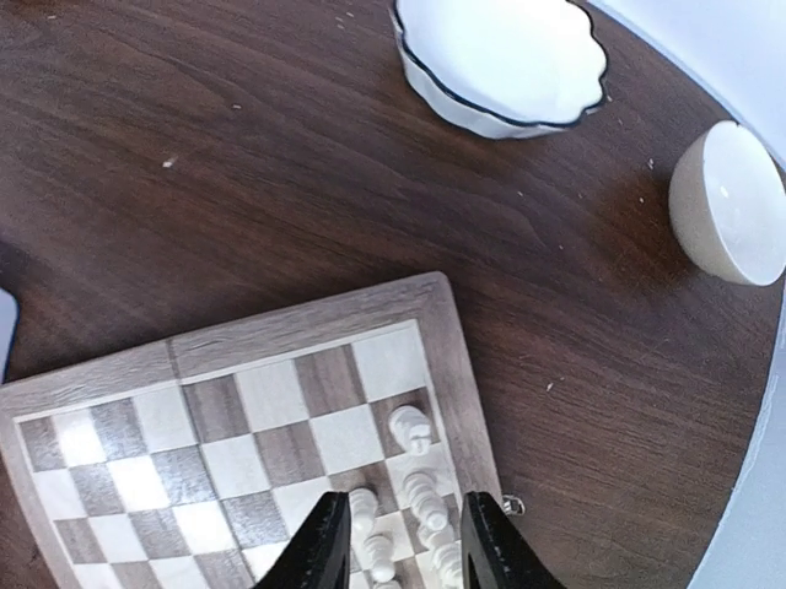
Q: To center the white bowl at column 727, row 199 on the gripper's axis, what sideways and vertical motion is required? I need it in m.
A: Right: 0.258 m; up: 0.052 m
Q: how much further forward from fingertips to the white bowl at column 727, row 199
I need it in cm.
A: About 19.9 cm
